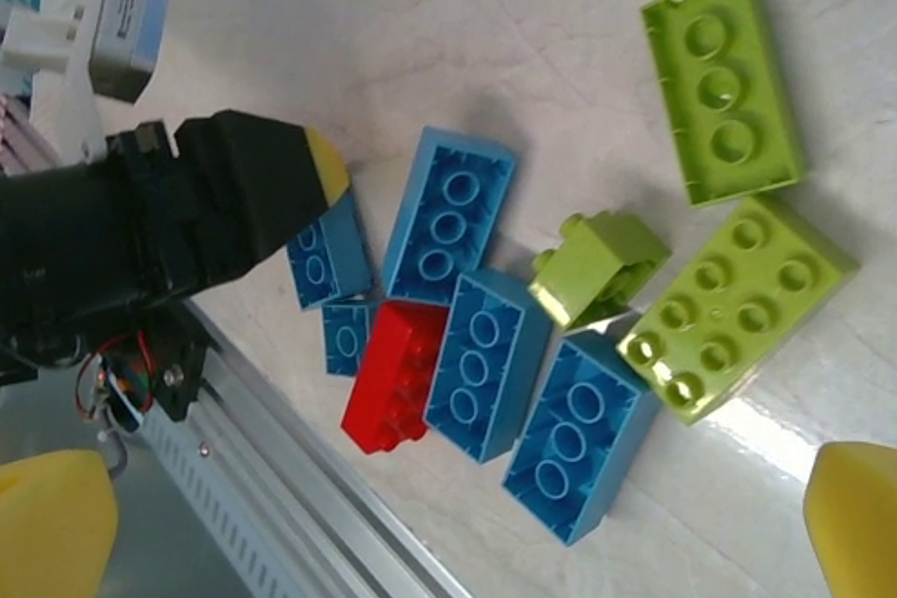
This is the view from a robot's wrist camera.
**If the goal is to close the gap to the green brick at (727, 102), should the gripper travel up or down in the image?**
Up.

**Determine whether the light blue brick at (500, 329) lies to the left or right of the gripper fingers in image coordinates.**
Right.

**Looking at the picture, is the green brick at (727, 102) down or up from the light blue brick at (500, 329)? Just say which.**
Up.

